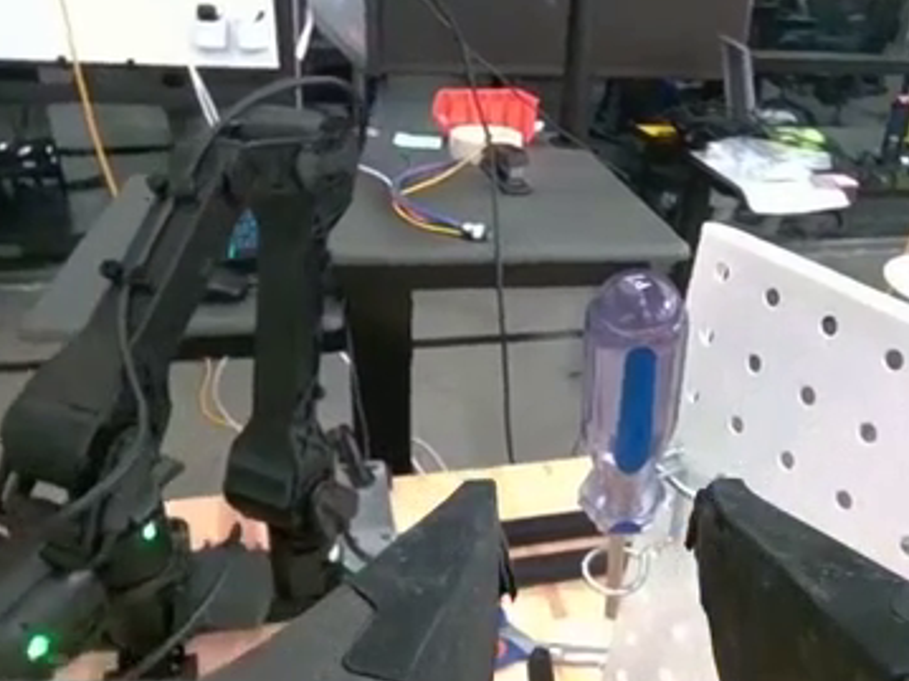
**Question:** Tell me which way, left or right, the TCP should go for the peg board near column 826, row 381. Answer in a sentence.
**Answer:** Relative to the gripper, the peg board near column 826, row 381 is on the right.

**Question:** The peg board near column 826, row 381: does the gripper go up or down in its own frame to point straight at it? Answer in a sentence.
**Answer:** In the end effector's frame, pointing straight at the peg board near column 826, row 381 requires the gripper to move down.

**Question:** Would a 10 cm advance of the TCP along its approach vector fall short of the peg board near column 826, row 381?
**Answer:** yes

